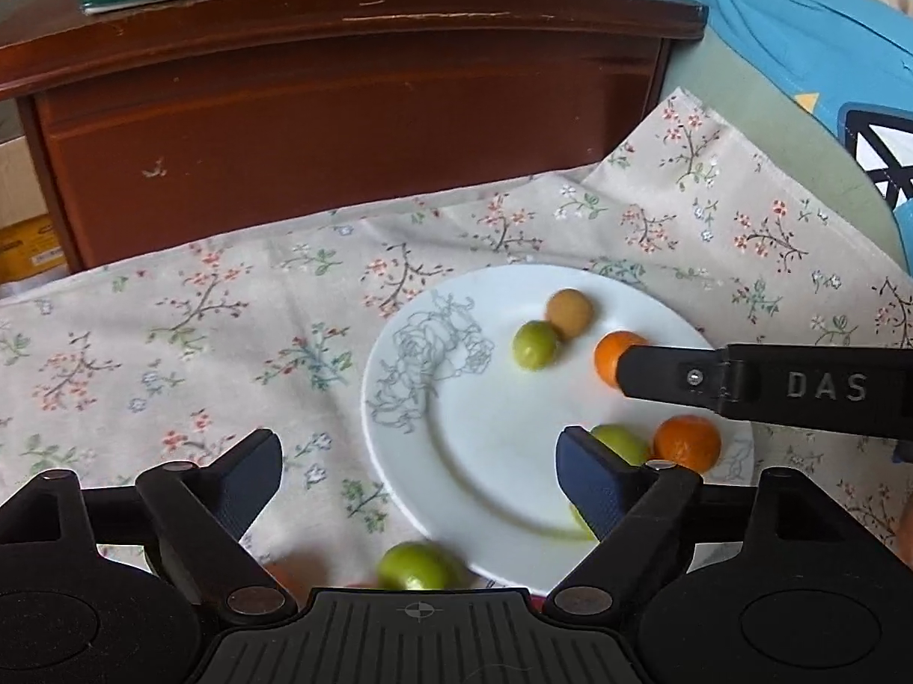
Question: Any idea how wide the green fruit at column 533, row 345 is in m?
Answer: roughly 0.026m

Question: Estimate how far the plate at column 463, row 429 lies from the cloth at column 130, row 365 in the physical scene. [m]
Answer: roughly 0.185m

